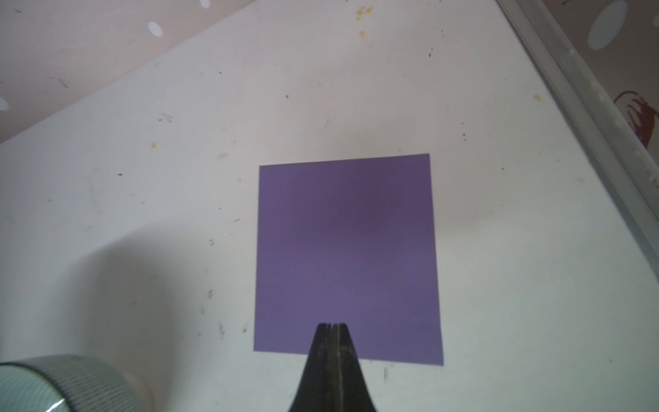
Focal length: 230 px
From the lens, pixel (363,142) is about 16 centimetres away.
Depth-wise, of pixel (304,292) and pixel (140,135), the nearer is pixel (304,292).
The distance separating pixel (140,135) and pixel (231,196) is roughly 10 centimetres.
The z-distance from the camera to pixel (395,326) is 14 centimetres.
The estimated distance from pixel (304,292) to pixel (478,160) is 14 centimetres.
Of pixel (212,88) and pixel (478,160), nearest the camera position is pixel (478,160).
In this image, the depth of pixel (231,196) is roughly 17 centimetres.
